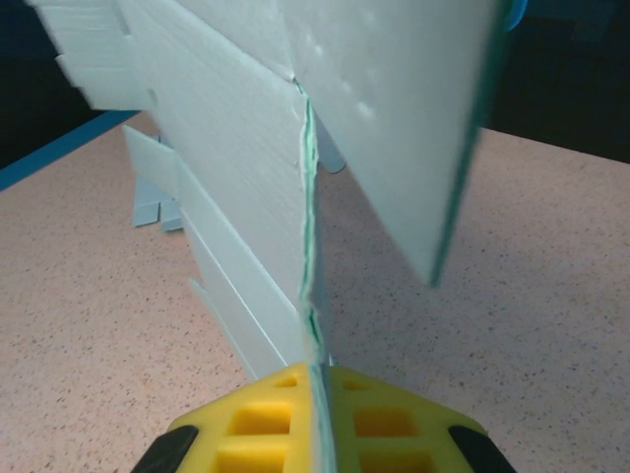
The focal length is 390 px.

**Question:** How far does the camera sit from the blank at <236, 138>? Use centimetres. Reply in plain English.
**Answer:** The camera sees the blank at <236, 138> at a depth of 12.8 cm.

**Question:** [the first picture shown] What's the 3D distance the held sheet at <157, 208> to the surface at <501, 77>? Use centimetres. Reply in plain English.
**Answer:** The distance of the held sheet at <157, 208> from the surface at <501, 77> is about 52.6 cm.

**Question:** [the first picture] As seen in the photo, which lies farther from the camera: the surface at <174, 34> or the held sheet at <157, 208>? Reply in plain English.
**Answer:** Of the surface at <174, 34> and the held sheet at <157, 208>, the one farther from the camera is the held sheet at <157, 208>.

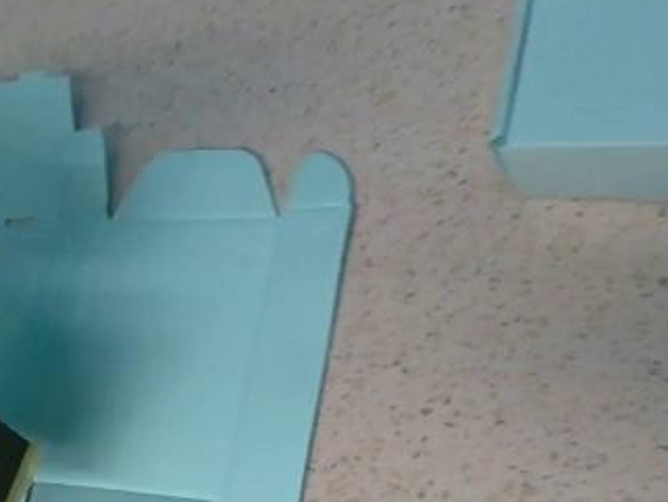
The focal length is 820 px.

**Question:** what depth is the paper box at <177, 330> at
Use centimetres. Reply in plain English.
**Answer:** Seen from the camera, the paper box at <177, 330> lies at a depth of 40.7 cm.

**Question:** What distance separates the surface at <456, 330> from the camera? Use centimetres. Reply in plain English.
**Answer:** The camera depth at the surface at <456, 330> is 34.5 cm.

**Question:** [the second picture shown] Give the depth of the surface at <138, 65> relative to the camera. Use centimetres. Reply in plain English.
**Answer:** From where the picture was taken, the surface at <138, 65> is about 50.6 cm away.

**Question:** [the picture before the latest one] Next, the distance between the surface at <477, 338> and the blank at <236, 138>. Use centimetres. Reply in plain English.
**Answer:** Measured point to point, the surface at <477, 338> and the blank at <236, 138> are 33.1 cm apart.

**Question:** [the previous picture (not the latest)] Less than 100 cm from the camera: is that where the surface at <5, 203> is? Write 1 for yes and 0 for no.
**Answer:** 1

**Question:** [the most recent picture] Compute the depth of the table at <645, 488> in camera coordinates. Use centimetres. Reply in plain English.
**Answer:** The depth of the table at <645, 488> is 28.3 cm.

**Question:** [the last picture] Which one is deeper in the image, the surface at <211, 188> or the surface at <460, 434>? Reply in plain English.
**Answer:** Between the surface at <460, 434> and the surface at <211, 188>, the more distant from the lens is the surface at <211, 188>.

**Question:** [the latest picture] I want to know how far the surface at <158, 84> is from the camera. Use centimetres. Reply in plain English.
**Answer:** The estimated depth of the surface at <158, 84> from the camera is 49.1 cm.

